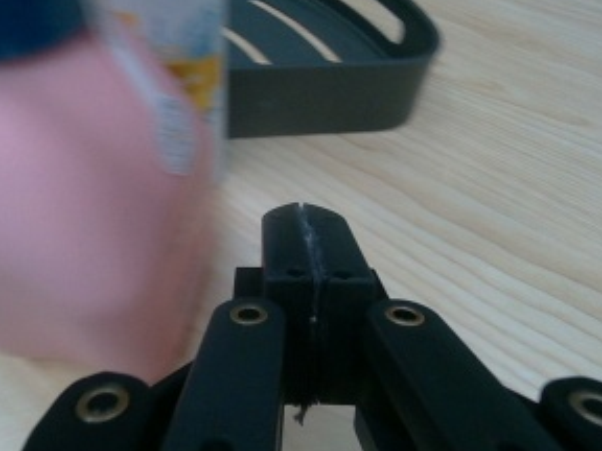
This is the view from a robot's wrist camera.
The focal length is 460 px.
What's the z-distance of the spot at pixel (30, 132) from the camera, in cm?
8.9 centimeters.
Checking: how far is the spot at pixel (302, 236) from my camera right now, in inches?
3.8 inches.
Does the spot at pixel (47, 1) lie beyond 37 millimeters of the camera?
Yep.
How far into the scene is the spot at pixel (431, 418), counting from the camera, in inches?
2.2 inches.
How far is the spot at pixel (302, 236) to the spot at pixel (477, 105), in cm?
20.5 centimeters.
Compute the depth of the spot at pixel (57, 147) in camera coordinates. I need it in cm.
9.2 centimeters.
